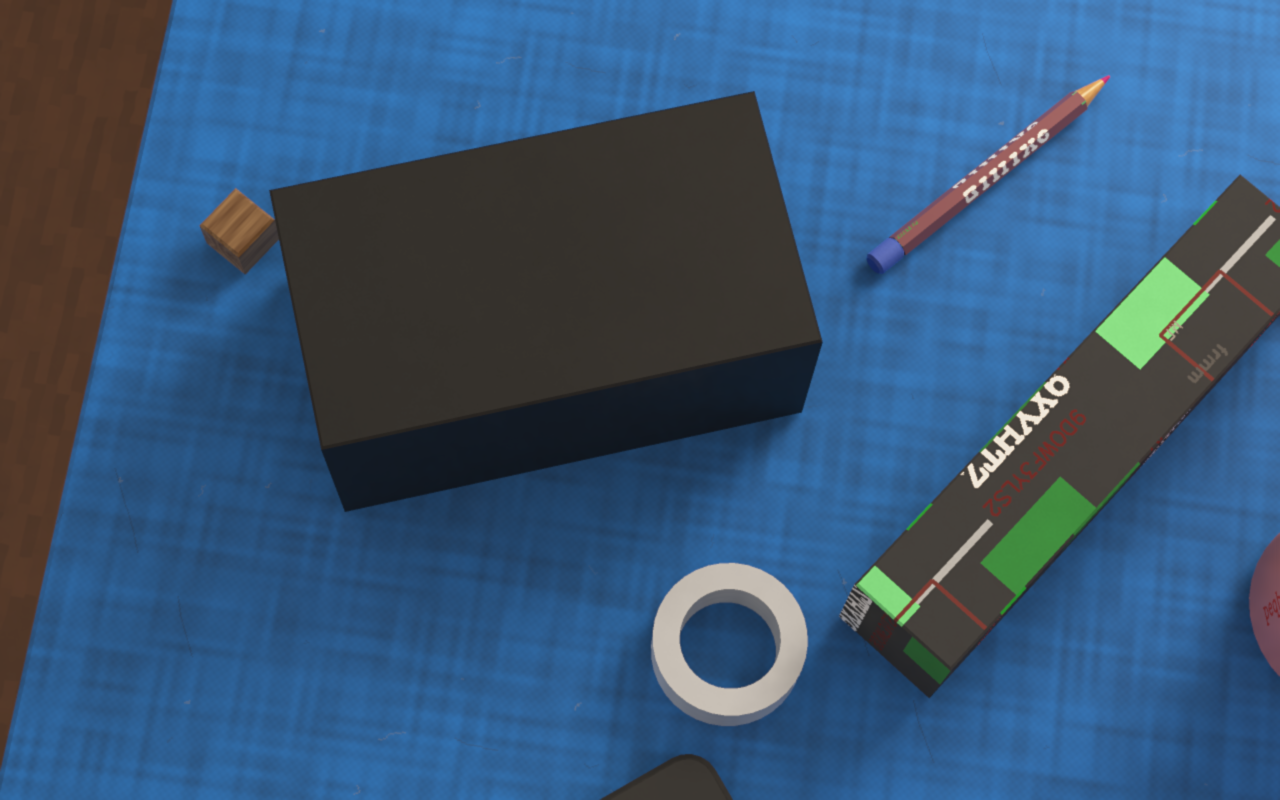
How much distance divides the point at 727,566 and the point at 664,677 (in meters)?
0.041

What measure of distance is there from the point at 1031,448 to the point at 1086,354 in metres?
0.036

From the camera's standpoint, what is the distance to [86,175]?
1671 millimetres

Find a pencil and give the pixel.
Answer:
(982, 177)

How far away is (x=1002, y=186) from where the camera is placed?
799 mm

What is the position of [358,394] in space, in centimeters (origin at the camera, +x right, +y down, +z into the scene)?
(-8.4, -0.2, 69.4)

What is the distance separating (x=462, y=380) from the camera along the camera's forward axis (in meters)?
0.696

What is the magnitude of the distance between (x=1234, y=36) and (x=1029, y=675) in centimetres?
24.4

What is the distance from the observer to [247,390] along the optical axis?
77.0 centimetres

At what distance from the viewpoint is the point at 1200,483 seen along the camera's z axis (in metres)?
0.768

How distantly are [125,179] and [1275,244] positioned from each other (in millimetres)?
1096

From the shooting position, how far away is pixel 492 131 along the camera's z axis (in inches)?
31.54

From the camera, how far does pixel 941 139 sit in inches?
31.65

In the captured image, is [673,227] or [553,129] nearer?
[673,227]

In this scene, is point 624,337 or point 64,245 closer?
point 624,337

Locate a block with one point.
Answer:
(240, 231)

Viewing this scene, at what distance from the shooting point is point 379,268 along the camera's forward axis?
0.707 m

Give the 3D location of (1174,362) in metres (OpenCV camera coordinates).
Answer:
(0.169, -0.012, 0.731)
